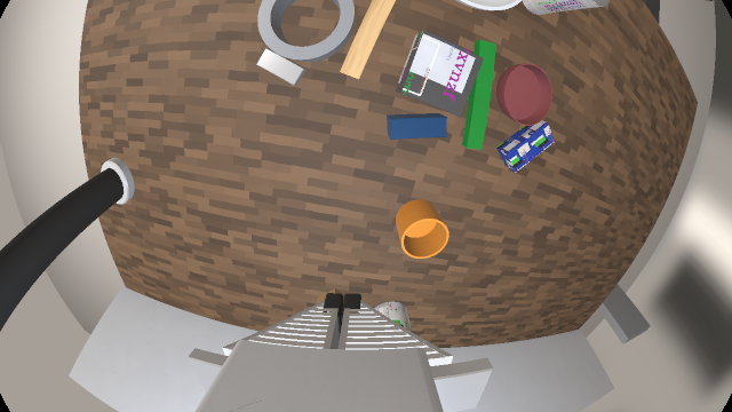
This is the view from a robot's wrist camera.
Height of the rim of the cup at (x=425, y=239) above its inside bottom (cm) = 4.8 centimetres
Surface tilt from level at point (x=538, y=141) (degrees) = 1°
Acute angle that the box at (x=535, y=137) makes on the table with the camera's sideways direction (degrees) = 39°
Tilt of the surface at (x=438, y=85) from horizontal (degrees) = 0°
